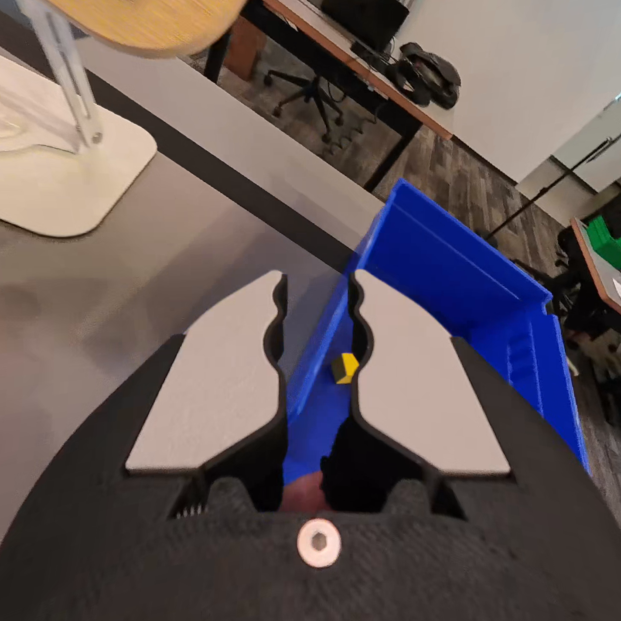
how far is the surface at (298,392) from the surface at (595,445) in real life Around 2835 millimeters
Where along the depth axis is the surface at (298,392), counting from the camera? Around 178 millimeters
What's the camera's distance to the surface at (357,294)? Around 118 millimeters
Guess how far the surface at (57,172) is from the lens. Around 287 millimeters
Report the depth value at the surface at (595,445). Around 2204 millimeters
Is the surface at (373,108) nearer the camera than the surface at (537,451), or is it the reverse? The surface at (537,451)
